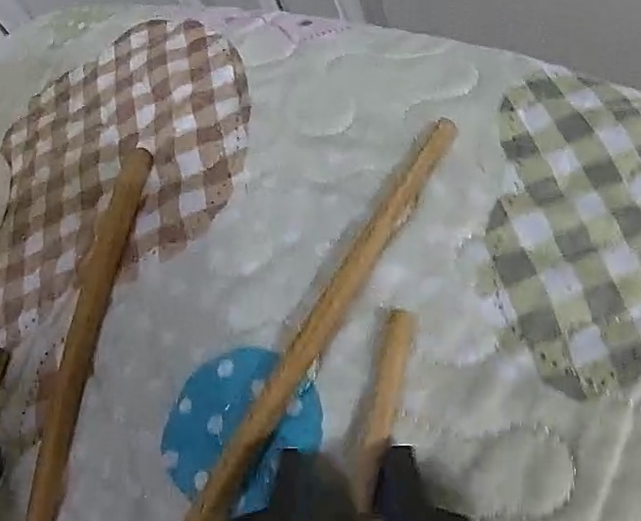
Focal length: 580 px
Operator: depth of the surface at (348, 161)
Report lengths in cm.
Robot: Roughly 16.3 cm from the viewpoint.
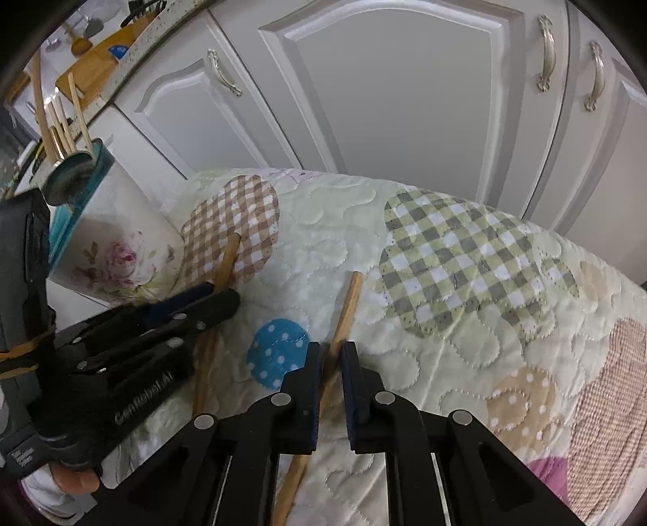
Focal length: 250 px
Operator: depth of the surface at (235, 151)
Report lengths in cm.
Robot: Roughly 47.8 cm from the viewpoint.
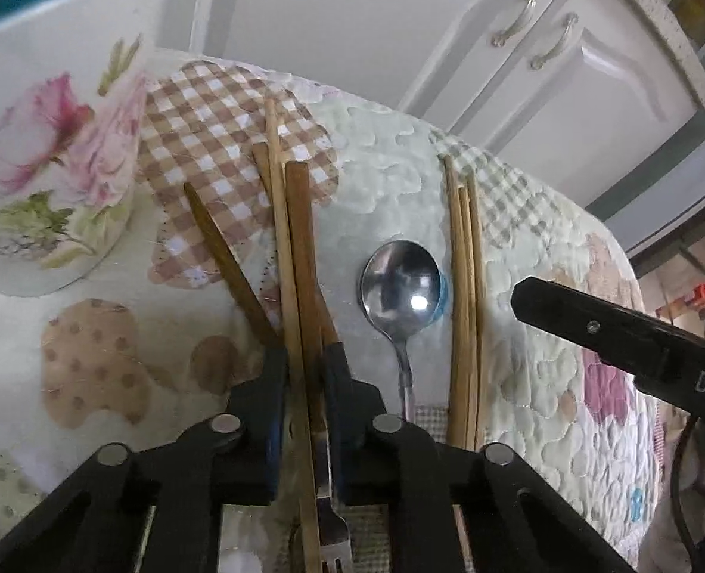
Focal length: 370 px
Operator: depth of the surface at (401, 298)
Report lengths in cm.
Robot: Roughly 15.1 cm from the viewpoint.
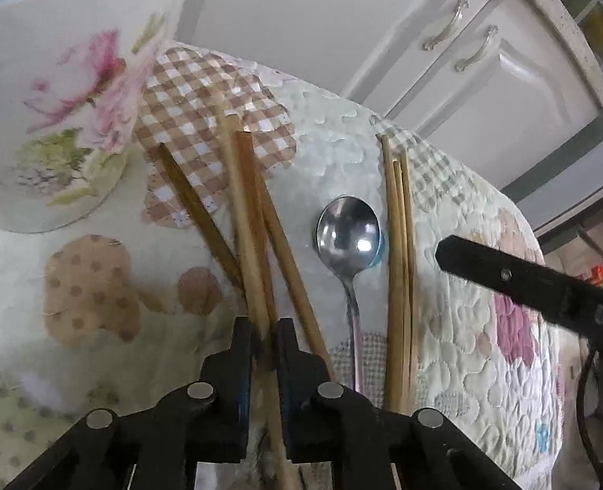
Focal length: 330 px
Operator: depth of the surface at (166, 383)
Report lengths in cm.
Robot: Roughly 11.1 cm from the viewpoint.
